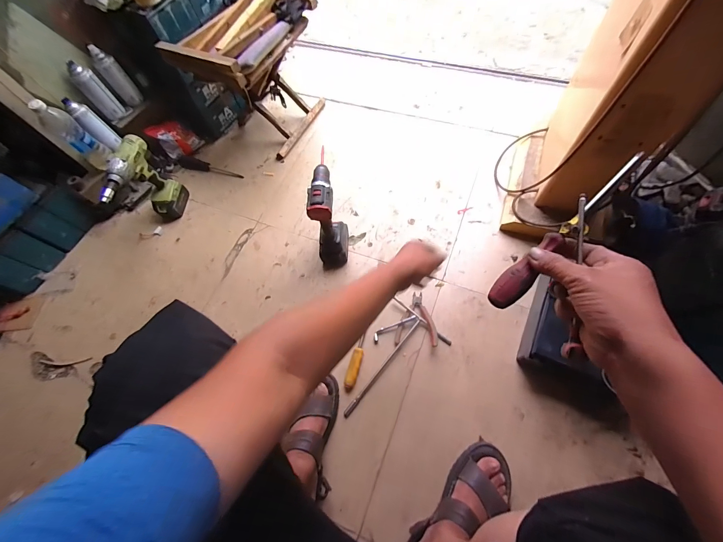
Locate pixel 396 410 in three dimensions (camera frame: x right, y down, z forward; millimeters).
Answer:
(84, 330, 726)

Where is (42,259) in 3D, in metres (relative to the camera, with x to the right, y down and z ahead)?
(-0.997, -0.036, 0.957)

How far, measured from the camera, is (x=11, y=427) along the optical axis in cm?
84.3

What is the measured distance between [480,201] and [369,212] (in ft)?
1.12

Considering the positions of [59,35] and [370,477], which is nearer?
[370,477]

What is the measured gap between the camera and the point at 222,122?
1185mm

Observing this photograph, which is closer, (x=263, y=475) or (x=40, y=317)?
(x=263, y=475)

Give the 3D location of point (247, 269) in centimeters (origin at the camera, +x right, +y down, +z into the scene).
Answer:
(-34.2, -0.5, 92.2)

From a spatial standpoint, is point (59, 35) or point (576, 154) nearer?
point (576, 154)

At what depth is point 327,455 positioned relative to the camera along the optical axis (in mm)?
701

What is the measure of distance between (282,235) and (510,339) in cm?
71.0

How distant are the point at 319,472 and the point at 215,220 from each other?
80.1cm

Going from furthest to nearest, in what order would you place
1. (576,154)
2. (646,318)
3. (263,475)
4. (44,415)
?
(44,415), (576,154), (263,475), (646,318)

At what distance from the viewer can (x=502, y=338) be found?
77.0 cm

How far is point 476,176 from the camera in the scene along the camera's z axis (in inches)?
38.80

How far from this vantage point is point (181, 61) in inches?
35.25

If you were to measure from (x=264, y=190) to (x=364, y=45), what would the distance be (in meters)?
0.94

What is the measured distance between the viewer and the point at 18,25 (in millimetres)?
822

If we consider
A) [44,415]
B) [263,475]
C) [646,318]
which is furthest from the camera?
[44,415]

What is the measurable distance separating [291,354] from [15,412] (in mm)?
1070

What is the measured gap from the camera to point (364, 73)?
127.5cm

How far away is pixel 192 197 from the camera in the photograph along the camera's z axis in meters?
1.06

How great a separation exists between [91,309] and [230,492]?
1024 mm
